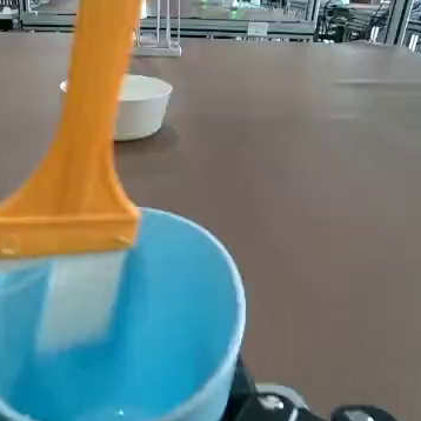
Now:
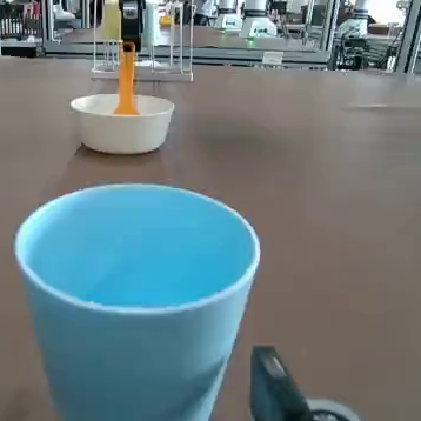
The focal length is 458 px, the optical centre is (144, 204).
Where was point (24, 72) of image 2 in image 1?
[2, 47]
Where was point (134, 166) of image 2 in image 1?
[129, 154]
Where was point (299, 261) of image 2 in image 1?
[318, 263]
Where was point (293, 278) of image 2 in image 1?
[315, 283]
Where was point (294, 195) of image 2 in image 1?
[302, 185]
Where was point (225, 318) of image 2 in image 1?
moved
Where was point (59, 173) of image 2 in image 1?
hidden
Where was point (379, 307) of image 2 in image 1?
[411, 316]
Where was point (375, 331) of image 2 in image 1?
[411, 345]
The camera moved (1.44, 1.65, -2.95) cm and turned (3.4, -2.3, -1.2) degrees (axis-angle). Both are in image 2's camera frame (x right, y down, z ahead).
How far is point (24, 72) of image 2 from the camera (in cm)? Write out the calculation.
In image 1: (2, 47)
Lens distortion: small
Without the rotation = (2, 47) rotated by (-3.4, 2.3, 1.2) degrees = (27, 76)
Shift in y = 76 - 72 = 4 px, too small to triangulate
Estimated depth ≈ 106.9 cm
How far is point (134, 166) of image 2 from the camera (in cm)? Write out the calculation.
In image 1: (129, 154)
Lens distortion: small
Without the rotation = (129, 154) rotated by (-3.4, 2.3, 1.2) degrees = (148, 181)
Shift in y = 181 - 166 = 15 px
Pixels from centre = 181 - 204 = -23 px
Depth = (focal length * move down - pixels from centre * move ahead) / shift = (458 * 1.65 - (-23) * (-2.95)) / 15 = (755.7 - 67.85) / 15 = 687.85 / 15 = 45.9 cm
